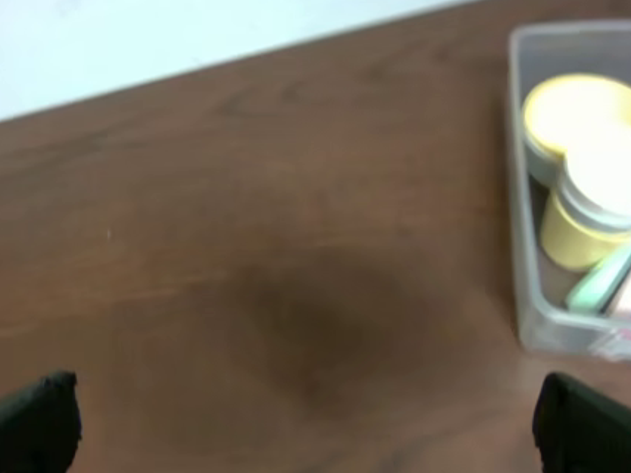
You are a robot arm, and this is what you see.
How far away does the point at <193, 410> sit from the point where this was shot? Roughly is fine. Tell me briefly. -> 0.41 meters from the camera.
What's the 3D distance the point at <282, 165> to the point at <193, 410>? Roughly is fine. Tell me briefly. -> It's about 0.28 meters.
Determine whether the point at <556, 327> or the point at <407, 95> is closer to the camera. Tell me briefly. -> The point at <556, 327> sits closer.
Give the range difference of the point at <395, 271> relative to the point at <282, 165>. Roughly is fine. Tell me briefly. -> Roughly -0.09 meters.
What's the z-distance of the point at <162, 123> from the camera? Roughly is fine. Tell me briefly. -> It's 0.62 meters away.
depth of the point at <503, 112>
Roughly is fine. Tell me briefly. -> 0.55 meters or so.
